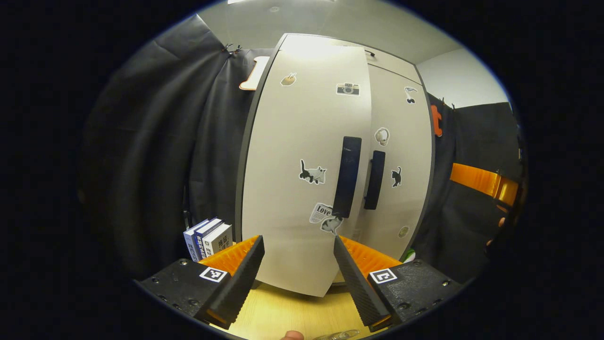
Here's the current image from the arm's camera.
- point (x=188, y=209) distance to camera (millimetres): 611
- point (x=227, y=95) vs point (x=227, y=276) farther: point (x=227, y=95)
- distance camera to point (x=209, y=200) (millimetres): 674
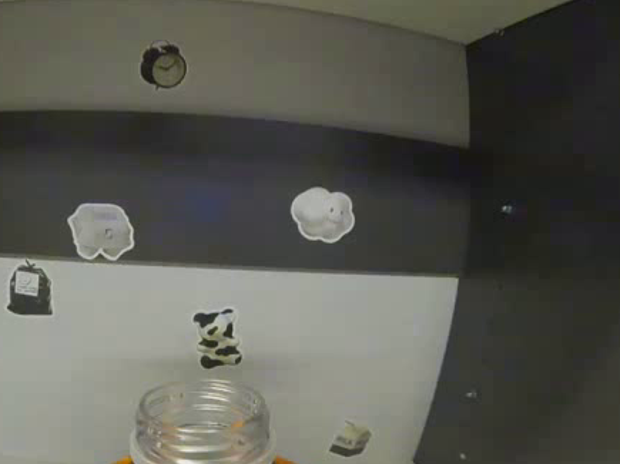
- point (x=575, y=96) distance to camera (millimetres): 244
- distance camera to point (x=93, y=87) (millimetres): 273
